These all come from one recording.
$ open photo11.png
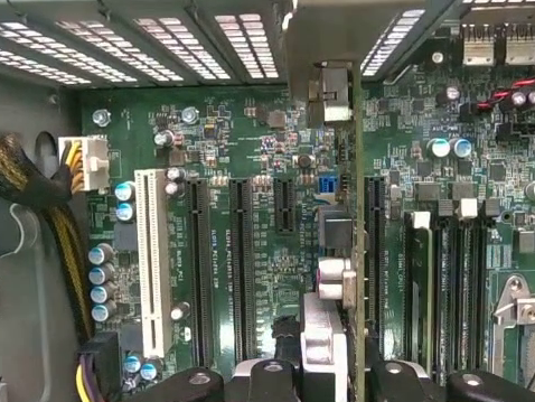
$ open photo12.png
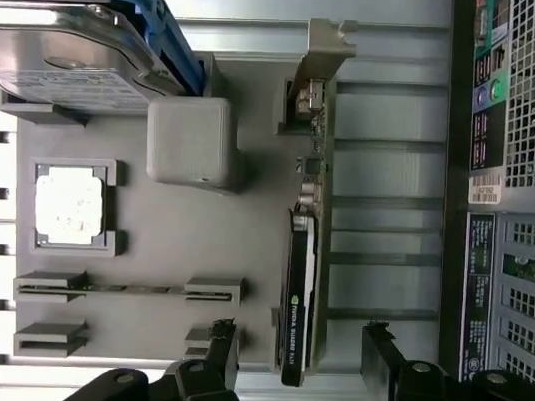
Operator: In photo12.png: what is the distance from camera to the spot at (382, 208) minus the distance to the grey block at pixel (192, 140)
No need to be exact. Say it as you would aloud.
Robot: Fourteen centimetres
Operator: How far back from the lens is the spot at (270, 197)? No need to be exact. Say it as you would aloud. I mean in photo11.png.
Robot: Twenty-one centimetres
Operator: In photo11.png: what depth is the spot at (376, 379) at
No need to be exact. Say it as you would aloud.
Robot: Ten centimetres
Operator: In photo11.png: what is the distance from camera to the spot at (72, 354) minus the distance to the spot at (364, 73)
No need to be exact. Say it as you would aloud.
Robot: Three centimetres
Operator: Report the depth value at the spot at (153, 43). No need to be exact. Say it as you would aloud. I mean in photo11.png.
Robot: Fourteen centimetres
